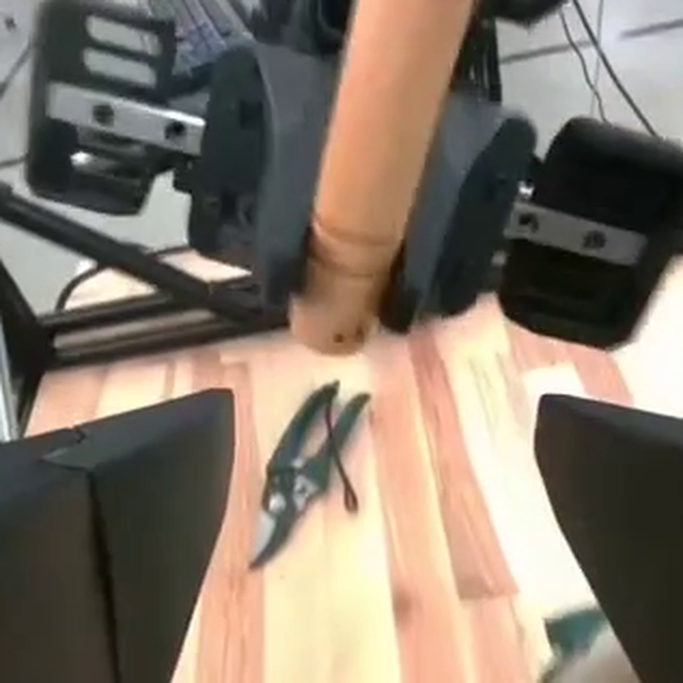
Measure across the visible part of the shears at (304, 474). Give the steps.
Actual size ≈ 6.8 cm
Opposite edges: (266, 469), (351, 482)
Size in the image = sqrt((351 - 266)^2 + (482 - 469)^2) = 86 px
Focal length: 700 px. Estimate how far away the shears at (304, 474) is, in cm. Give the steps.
Distance = focal length * actual size / size in the image = 700 * 6.8 / 86 = 55.3 cm
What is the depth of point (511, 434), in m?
0.540
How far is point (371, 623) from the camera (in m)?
0.455
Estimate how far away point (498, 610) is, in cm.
44.5
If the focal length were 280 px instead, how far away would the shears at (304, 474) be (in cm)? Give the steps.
Distance = focal length * actual size / size in the image = 280 * 6.8 / 86 = 22.1 cm
